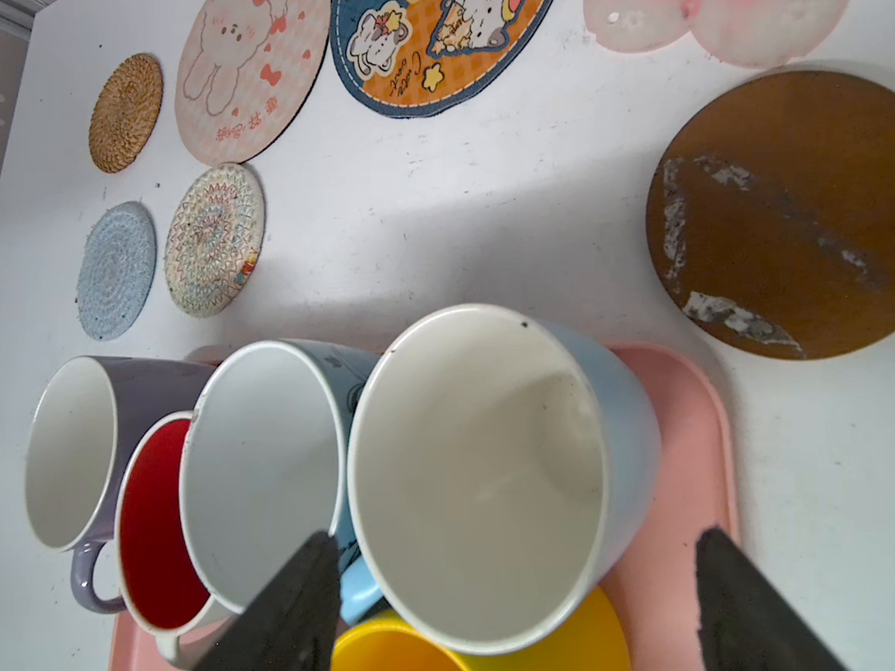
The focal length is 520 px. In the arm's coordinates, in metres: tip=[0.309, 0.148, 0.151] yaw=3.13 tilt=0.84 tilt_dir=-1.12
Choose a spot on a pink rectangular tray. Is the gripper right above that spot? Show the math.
Pink rectangular tray: pixel (652, 579)
Going straight down, the gripper lands at: (667, 479)
Gap right in the image ≈ -0.009 m
Gap up in the image ≈ -0.036 m
Image right, in the arm's axes = (cos(yaw), sin(yaw)) = (cos(3.13), sin(3.13)) = (-1.000, 0.012)
Image up, in the arm's axes = (-sin(yaw), cos(yaw)) = (-0.012, -1.000)
Move = gap right × image right + gap up × image up = -0.009 × (-1.000, 0.012) + (-0.036) × (-0.012, -1.000) = (0.009, 0.036) m
Goal = tip + move = (0.309, 0.148) + (0.009, 0.036) = (0.318, 0.184) m
Distance to move = √(0.009² + 0.036²) = 0.037 m
Lined up (within 0.02 m)? 0.037 ≥ 0.02, so no
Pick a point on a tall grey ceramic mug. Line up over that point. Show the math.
Tall grey ceramic mug: pixel (73, 524)
Going straight down, the gripper lands at: (667, 479)
Gap right in the image ≈ -0.284 m
Gap up in the image ≈ -0.029 m
Image right, in the arm's axes = (cos(yaw), sin(yaw)) = (cos(3.13), sin(3.13)) = (-1.000, 0.012)
Image up, in the arm's axes = (-sin(yaw), cos(yaw)) = (-0.012, -1.000)
Move = gap right × image right + gap up × image up = -0.284 × (-1.000, 0.012) + (-0.029) × (-0.012, -1.000) = (0.284, 0.026) m
Goal = tip + move = (0.309, 0.148) + (0.284, 0.026) = (0.593, 0.174) m
Distance to move = √(0.284² + 0.026²) = 0.285 m
Lined up to begin with (within 0.02 m)? 0.285 ≥ 0.02, so no
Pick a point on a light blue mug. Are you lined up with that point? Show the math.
Light blue mug: pixel (264, 489)
Going straight down, the gripper lands at: (667, 479)
Gap right in the image ≈ -0.142 m
Gap up in the image ≈ -0.004 m
Image right, in the arm's axes = (cos(yaw), sin(yaw)) = (cos(3.13), sin(3.13)) = (-1.000, 0.012)
Image up, in the arm's axes = (-sin(yaw), cos(yaw)) = (-0.012, -1.000)
Move = gap right × image right + gap up × image up = -0.142 × (-1.000, 0.012) + (-0.004) × (-0.012, -1.000) = (0.142, 0.002) m
Goal = tip + move = (0.309, 0.148) + (0.142, 0.002) = (0.451, 0.150) m
Distance to move = √(0.142² + 0.002²) = 0.142 m
Lined up (within 0.02 m)? 0.142 ≥ 0.02, so no
